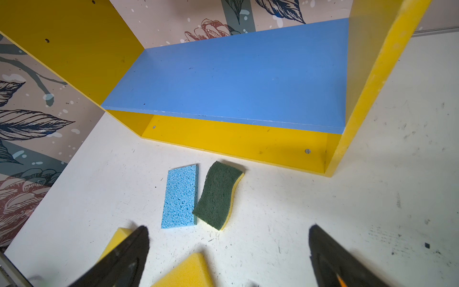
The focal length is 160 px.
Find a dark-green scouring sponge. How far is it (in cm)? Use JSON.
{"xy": [214, 207], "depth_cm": 30.5}
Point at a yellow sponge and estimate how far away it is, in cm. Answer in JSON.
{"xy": [190, 274], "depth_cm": 26.1}
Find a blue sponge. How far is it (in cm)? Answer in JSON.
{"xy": [182, 176], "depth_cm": 37.0}
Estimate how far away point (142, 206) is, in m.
0.383
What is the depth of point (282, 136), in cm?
34.2
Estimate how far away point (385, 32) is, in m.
0.103
